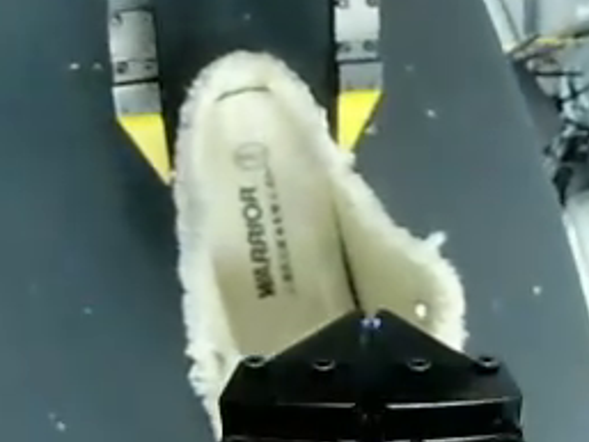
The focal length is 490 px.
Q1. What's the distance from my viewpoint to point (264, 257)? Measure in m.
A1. Approximately 0.220 meters

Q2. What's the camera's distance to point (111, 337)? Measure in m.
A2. Approximately 0.234 meters

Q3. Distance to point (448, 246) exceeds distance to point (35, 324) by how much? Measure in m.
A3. Approximately 0.036 meters

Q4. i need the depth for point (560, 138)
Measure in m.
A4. Approximately 0.957 meters

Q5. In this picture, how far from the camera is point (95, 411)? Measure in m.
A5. Approximately 0.230 meters

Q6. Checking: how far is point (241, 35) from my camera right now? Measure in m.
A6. Approximately 0.248 meters

